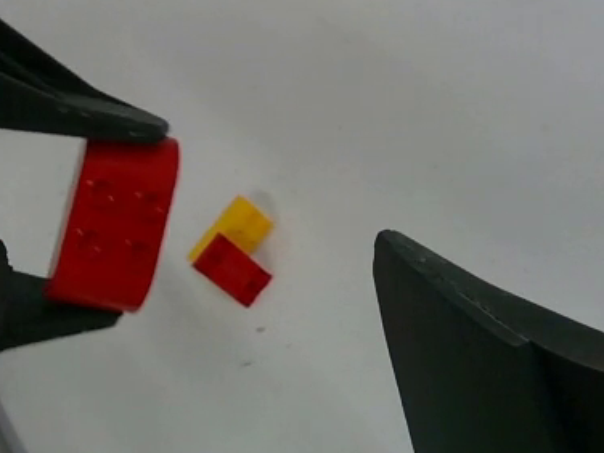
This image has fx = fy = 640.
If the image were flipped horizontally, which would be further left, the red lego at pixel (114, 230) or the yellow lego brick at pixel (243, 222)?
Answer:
the yellow lego brick
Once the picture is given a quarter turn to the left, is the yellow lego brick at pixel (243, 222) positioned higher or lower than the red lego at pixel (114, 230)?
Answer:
higher
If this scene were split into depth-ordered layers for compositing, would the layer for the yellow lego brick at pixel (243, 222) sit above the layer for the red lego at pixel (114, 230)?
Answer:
no
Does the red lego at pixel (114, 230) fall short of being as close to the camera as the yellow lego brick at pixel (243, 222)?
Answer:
no
